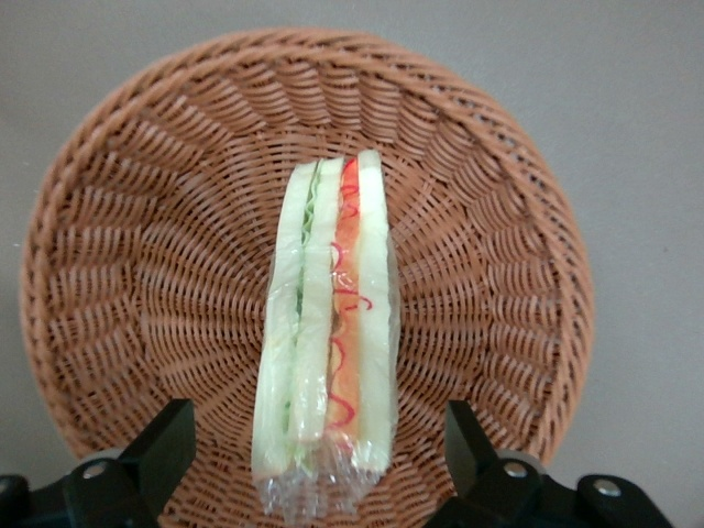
**How should the TCP move vertically in its camera image, up or down, to point straight at the sandwich near (328, 336)?**
up

**How far forward must the end effector still travel before its fingertips come level with the basket near (132, 275)? (in centimetres) Number only.**
10

**Is the basket near (132, 275) rightward of where the gripper currently is?**
No.

**Depth reading at the sandwich near (328, 336)? (in centimetres) Number only.**
16

